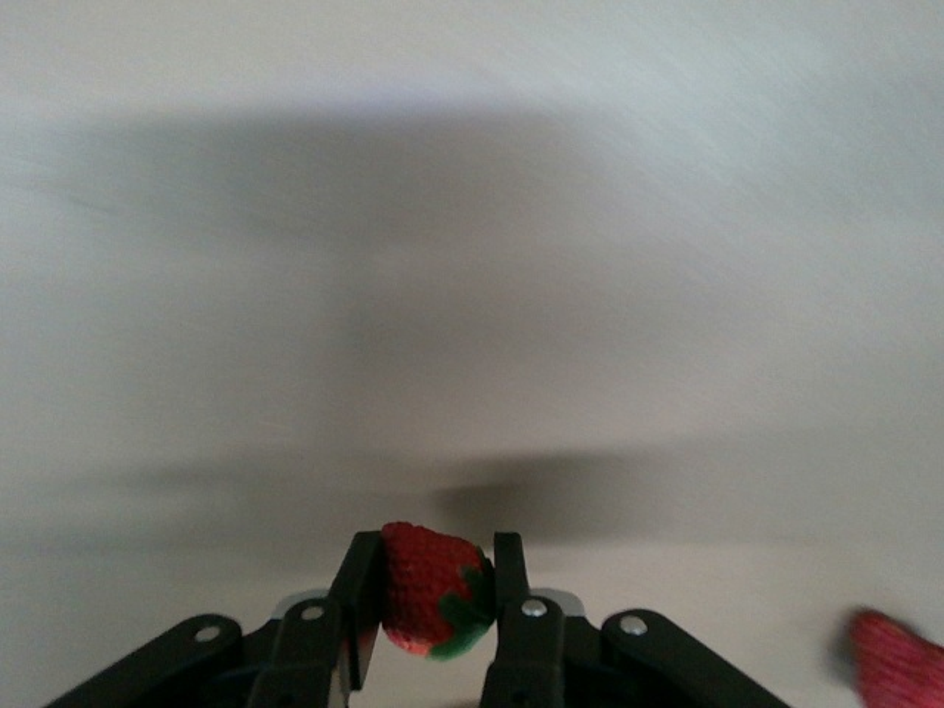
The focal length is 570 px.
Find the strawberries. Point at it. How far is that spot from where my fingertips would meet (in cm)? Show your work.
Where the fingertips would meet: at (438, 564), depth ≈ 16.4 cm
Strawberries: at (425, 587), depth ≈ 13.6 cm
Ahead = object depth - fingertip depth = 13.6 - 16.4 = -2.8 cm
Right of the fingertips ≈ -0.1 cm
Down from the fingertips ≈ -0.5 cm
Distance = √(ahead² + right² + down²) = √((-2.8)² + (-0.1)² + (-0.5)²) = 2.8 cm
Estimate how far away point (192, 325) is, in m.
0.16
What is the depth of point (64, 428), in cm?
17.4
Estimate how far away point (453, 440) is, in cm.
16.9
